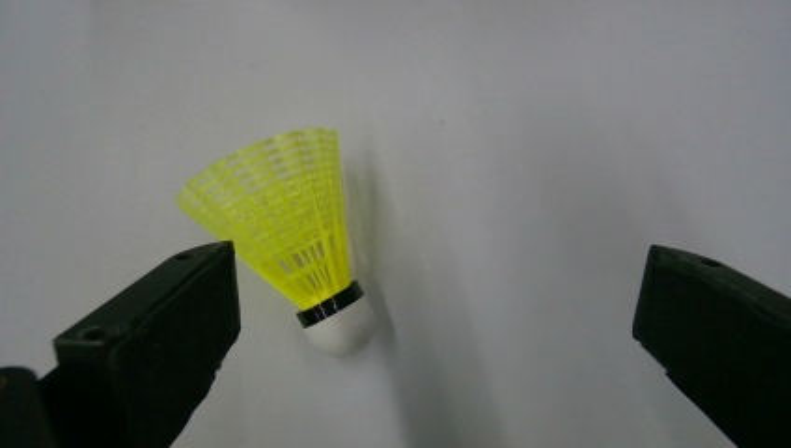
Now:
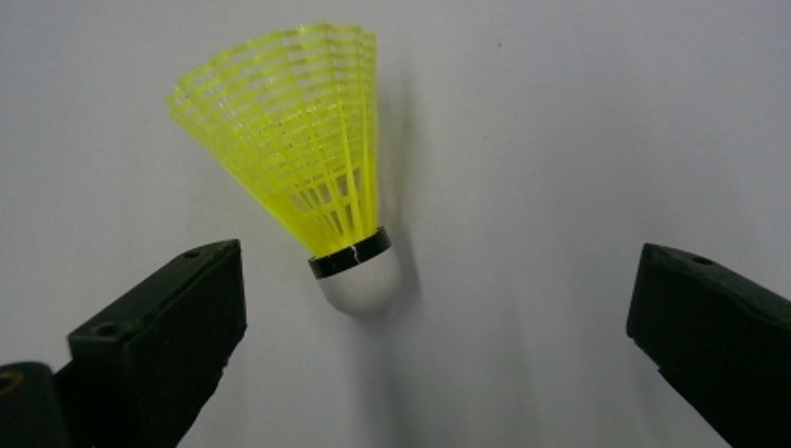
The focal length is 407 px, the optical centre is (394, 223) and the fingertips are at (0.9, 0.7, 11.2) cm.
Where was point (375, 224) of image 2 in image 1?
[349, 279]
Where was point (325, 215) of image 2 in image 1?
[307, 275]
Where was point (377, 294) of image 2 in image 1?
[355, 335]
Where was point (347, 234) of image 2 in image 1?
[326, 288]
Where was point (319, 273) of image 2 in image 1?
[306, 323]
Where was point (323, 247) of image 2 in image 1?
[307, 301]
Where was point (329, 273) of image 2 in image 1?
[313, 322]
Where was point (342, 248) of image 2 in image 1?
[322, 300]
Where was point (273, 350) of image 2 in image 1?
[271, 395]
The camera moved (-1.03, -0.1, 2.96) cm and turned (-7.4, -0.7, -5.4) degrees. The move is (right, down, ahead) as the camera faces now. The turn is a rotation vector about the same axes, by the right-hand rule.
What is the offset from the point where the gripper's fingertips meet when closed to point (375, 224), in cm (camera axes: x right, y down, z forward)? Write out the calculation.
In image 1: (349, 279)
Lens distortion: small
Corrected for the turn = (349, 279) rotated by (7.4, 0.7, 5.4) degrees = (352, 222)
Disparity in x = 352 − 375 = -23 px
Pixels from centre = 352 − 394 = -42 px
Depth = (focal length × move right − pixels from centre × move ahead) / disparity = (407 × (-1.03) − (-42) × 2.96) / (-23) = (-419.21 − (-124.32)) / (-23) = -294.89 / (-23) = 12.8 cm
Right of the camera = (x − centre x) × depth / focal length = (375 − 394) × 12.8 / 407 = -0.6 cm
Down from the camera = (y − centre y) × depth / focal length = (224 − 223) × 12.8 / 407 = 0.0 cm
From the fingertips = (right, down, depth) − fingertips = (-0.6, 0.0, 12.8) − (0.9, 0.7, 11.2) = (-1.5, -0.7, 1.6) cm
Would closing now pinch that exact spot? no
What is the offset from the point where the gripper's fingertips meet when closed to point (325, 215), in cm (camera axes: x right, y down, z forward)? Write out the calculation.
In image 1: (307, 275)
Lens distortion: small
Corrected for the turn = (307, 275) rotated by (7.4, 0.7, 5.4) degrees = (311, 214)
Disparity in x = 311 − 325 = -14 px
Pixels from centre = 311 − 394 = -83 px
Depth = (focal length × move right − pixels from centre × move ahead) / disparity = (407 × (-1.03) − (-83) × 2.96) / (-14) = (-419.21 − (-245.68)) / (-14) = -173.53 / (-14) = 12.4 cm
Right of the camera = (x − centre x) × depth / focal length = (325 − 394) × 12.4 / 407 = -2.1 cm
Down from the camera = (y − centre y) × depth / focal length = (215 − 223) × 12.4 / 407 = -0.2 cm
From the fingertips = (right, down, depth) − fingertips = (-2.1, -0.2, 12.4) − (0.9, 0.7, 11.2) = (-3.0, -0.9, 1.2) cm
Would closing now pinch that exact spot? maybe
